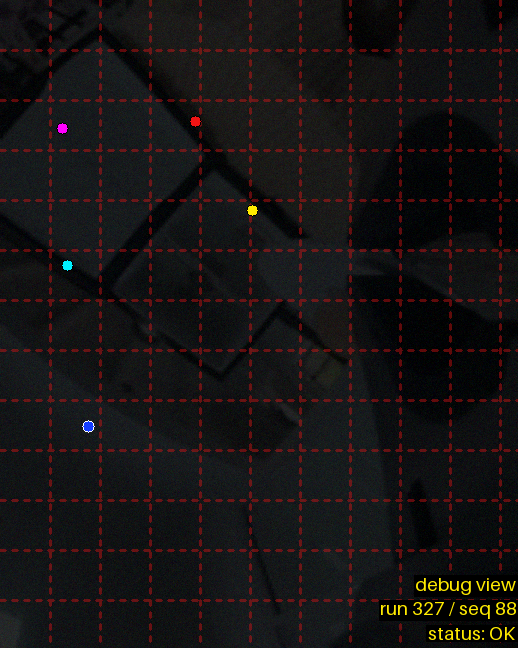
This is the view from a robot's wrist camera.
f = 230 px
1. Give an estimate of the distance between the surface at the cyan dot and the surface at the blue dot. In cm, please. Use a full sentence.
The direct distance between the surface at the cyan dot and the surface at the blue dot works out to 160.9cm.
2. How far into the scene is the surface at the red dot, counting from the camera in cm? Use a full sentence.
The camera sees the surface at the red dot at a depth of 38.8cm.
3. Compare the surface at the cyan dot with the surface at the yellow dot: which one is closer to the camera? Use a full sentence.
Between the surface at the yellow dot and the surface at the cyan dot, the nearer to the camera turns out to be the surface at the cyan dot.
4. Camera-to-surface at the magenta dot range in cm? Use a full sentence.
The surface at the magenta dot is at a depth of 24.1cm.
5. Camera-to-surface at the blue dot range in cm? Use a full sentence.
Relative to the camera, the surface at the blue dot sits at a depth of 145.1cm.
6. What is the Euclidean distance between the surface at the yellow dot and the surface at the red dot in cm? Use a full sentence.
The surface at the yellow dot and the surface at the red dot are 28.1cm apart.
